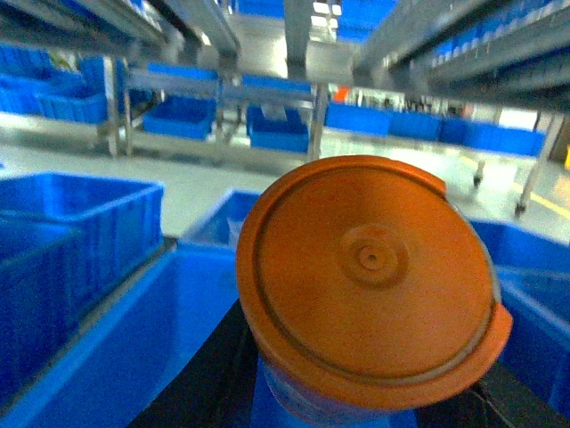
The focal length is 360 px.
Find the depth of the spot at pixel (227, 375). 6.3 centimeters or so.
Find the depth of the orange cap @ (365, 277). 6.3 centimeters or so.
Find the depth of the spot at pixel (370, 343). 6.0 centimeters or so.
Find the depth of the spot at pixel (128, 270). 76.6 centimeters or so.
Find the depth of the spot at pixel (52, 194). 93.5 centimeters or so.
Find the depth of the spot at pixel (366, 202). 6.4 centimeters or so.
